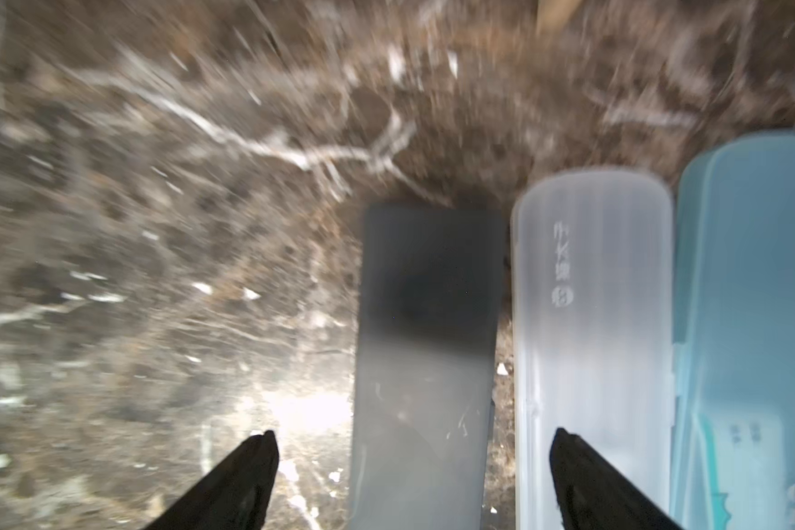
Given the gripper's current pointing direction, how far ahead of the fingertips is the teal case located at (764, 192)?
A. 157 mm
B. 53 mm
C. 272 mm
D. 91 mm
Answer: D
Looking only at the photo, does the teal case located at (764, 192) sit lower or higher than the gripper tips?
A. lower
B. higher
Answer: B
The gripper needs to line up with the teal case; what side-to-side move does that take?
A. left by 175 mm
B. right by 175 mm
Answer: B
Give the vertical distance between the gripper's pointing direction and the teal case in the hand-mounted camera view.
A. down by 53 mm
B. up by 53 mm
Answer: B
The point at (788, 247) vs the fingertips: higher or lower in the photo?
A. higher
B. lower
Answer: A
